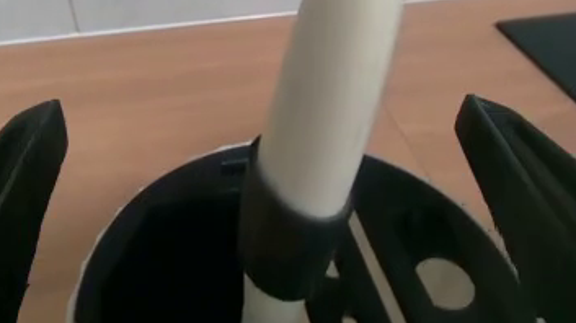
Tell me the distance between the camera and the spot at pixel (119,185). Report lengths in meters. about 0.473 meters
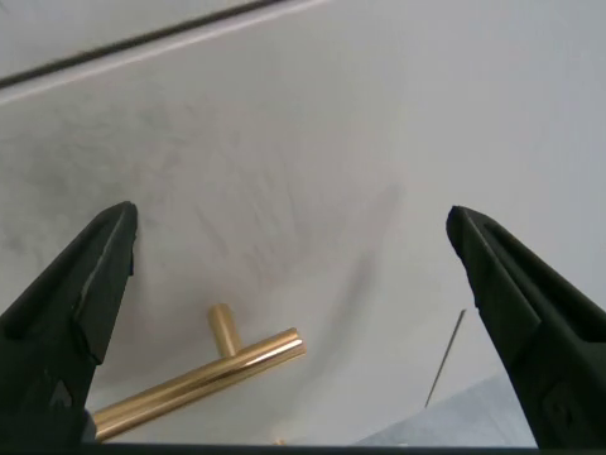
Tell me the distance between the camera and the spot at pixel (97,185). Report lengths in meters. about 0.136 meters
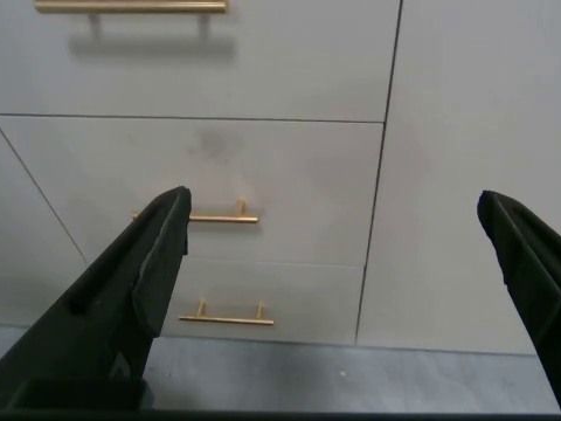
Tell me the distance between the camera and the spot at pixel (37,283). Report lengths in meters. about 0.689 meters
